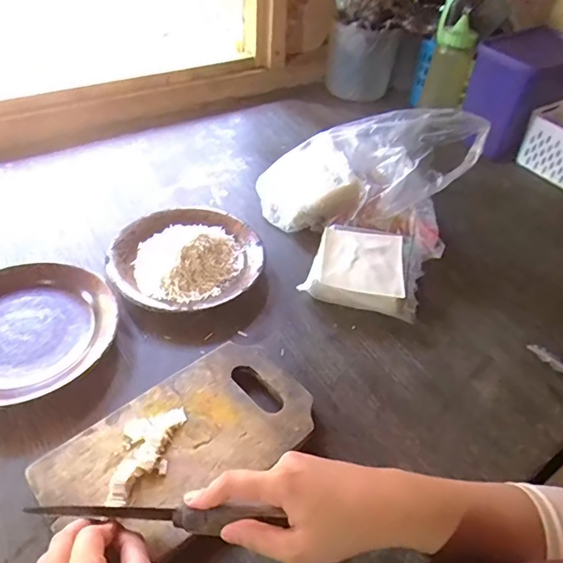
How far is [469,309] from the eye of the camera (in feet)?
1.953

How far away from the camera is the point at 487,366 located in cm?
52.9

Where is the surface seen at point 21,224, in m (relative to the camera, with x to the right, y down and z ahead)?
(-0.349, -0.077, 0.635)

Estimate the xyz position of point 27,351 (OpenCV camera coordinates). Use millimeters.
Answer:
(-260, 72, 484)

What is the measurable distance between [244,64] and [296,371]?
743mm

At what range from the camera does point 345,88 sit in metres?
1.050

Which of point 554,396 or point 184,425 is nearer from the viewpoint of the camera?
point 184,425

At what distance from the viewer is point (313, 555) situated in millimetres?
310

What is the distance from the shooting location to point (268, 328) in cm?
54.4

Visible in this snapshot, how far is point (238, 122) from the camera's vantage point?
0.914 metres

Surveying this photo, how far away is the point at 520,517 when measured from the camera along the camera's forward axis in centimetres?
34.1

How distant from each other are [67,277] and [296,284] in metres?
0.269

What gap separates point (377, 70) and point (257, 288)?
0.658 m

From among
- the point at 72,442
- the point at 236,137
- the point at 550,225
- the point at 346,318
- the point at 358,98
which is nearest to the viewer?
the point at 72,442

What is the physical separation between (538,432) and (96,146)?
2.487 ft

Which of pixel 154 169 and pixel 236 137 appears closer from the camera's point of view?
pixel 154 169

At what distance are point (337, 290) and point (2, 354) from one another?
36.1 cm

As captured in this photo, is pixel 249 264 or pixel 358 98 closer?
pixel 249 264

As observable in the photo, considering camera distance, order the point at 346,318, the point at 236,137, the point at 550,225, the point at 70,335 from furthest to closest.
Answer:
the point at 236,137, the point at 550,225, the point at 346,318, the point at 70,335

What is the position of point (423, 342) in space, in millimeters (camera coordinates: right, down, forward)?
(164, 71, 548)

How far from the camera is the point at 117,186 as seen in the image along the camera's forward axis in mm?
724

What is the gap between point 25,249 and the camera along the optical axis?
60.1 cm

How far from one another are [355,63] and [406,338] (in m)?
0.683
